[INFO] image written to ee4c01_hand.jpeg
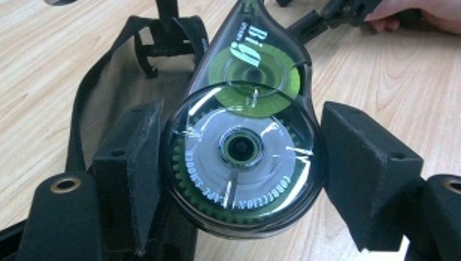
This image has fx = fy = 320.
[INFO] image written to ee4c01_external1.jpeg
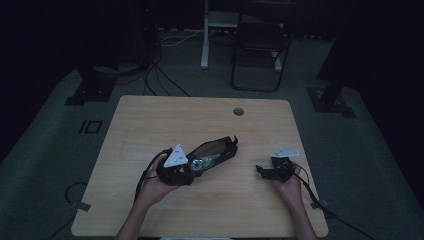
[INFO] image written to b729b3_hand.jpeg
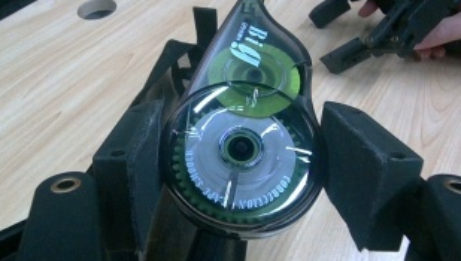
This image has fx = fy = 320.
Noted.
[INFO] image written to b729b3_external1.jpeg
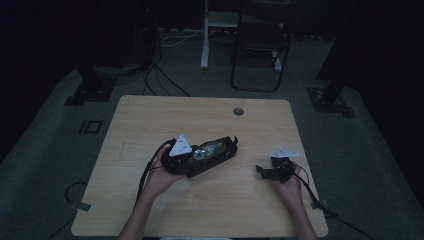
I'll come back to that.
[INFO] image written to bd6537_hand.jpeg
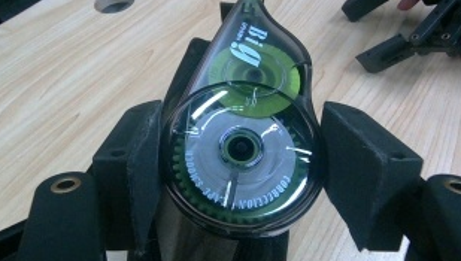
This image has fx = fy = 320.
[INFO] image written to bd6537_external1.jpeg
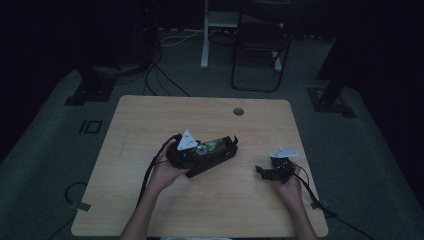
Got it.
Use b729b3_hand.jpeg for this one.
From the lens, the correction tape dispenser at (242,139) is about 9 centimetres away.
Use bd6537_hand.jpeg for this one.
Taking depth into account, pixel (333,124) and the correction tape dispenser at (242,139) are 3 centimetres apart.
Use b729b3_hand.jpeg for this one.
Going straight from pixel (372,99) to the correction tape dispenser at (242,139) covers 25 centimetres.
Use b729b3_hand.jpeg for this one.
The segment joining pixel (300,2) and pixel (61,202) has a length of 40 centimetres.
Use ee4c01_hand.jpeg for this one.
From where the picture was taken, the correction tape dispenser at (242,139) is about 9 centimetres away.
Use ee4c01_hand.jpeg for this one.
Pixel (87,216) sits 6 centimetres from the camera.
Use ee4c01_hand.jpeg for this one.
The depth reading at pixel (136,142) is 8 centimetres.
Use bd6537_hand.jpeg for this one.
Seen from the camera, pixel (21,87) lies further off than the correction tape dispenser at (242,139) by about 21 centimetres.
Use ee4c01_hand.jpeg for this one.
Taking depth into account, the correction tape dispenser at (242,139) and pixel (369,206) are 4 centimetres apart.
